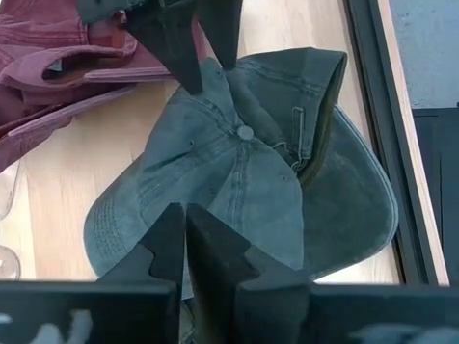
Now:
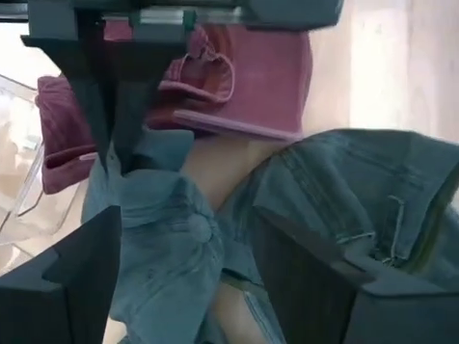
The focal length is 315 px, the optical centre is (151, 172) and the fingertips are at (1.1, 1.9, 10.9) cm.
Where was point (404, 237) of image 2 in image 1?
[305, 140]
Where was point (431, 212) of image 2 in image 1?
[323, 114]
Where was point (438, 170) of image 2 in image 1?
[323, 76]
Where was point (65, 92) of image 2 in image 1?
out of view
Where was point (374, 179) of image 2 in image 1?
[283, 95]
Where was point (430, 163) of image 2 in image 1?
[318, 72]
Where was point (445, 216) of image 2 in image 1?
[333, 116]
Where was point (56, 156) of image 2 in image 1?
out of view
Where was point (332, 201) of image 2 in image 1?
[249, 122]
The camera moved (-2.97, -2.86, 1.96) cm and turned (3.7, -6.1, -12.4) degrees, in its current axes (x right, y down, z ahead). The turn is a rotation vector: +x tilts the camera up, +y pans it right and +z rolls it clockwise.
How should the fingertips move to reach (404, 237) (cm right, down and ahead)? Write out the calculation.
Match in image 1: (305, 140)
Lens distortion: small
With the camera's turn undone = (305, 140) rotated by (-3.7, 6.1, 12.4) degrees = (350, 199)
Shift in x = 350 - 404 = -54 px
Pixels from centre = 350 - 151 = 199 px
Depth = (focal length × move right - pixels from centre × move ahead) / shift = (315 × (-2.97) - 199 × 1.96) / (-54) = (-935.55 - 390.04) / (-54) = -1325.59 / (-54) = 24.5 cm
Right of the camera ≈ 19.9 cm
Down from the camera ≈ 5.1 cm
Offset = (right, down, depth) - fingertips = (19.9, 5.1, 24.5) - (1.1, 1.9, 10.9) = (18.8, 3.2, 13.6) cm
Is that point where the fingertips would close? no
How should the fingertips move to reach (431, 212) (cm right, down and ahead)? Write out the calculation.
Match in image 1: (323, 114)
Lens distortion: small
With the camera's turn undone = (323, 114) rotated by (-3.7, 6.1, 12.4) degrees = (375, 176)
Shift in x = 375 - 431 = -56 px
Pixels from centre = 375 - 151 = 224 px
Depth = (focal length × move right - pixels from centre × move ahead) / shift = (315 × (-2.97) - 224 × 1.96) / (-56) = (-935.55 - 439.04) / (-56) = -1374.59 / (-56) = 24.5 cm
Right of the camera ≈ 22.1 cm
Down from the camera ≈ 3.1 cm
Offset = (right, down, depth) - fingertips = (22.1, 3.1, 24.5) - (1.1, 1.9, 10.9) = (21.0, 1.2, 13.6) cm
Is that point where the fingertips would close? no
